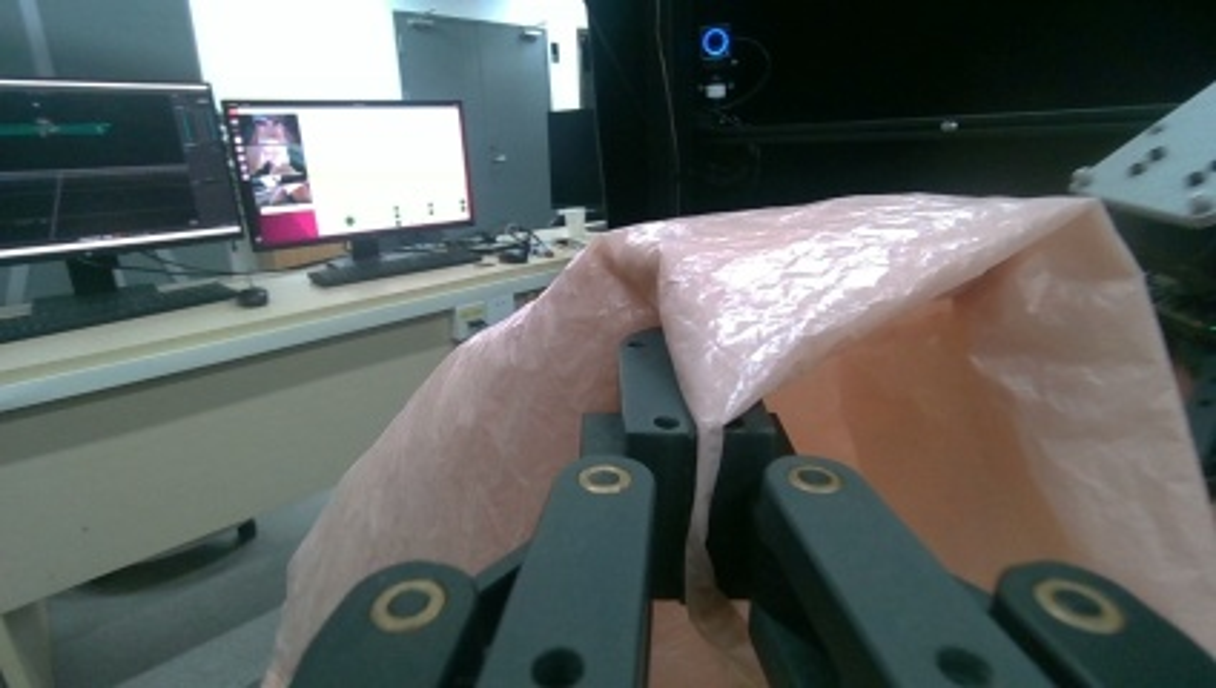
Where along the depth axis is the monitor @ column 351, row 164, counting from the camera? Its depth is about 1603 mm.
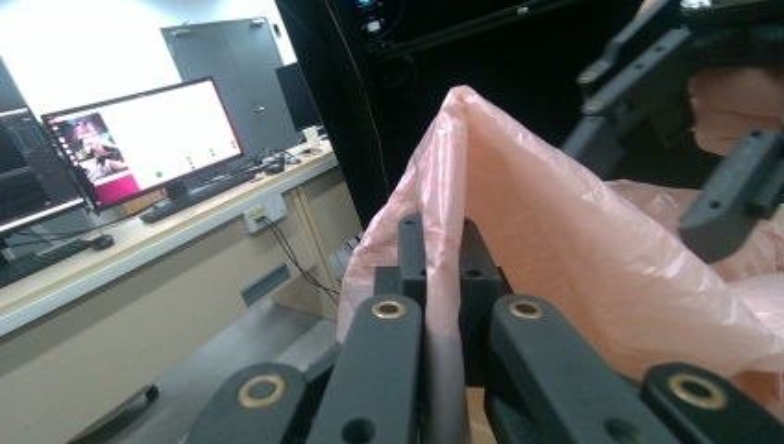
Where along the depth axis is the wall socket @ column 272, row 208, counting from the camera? Its depth is about 1506 mm.
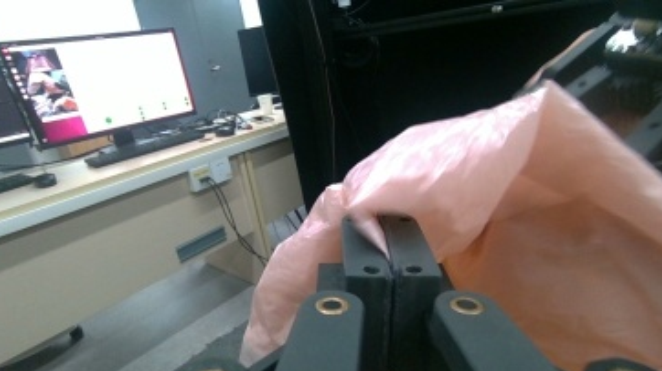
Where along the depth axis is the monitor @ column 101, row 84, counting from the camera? Its depth is about 1472 mm.
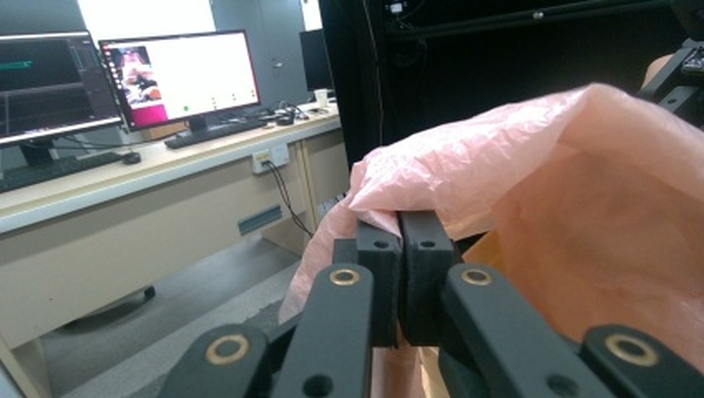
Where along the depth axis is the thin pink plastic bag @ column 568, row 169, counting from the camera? Its depth is about 140 mm.
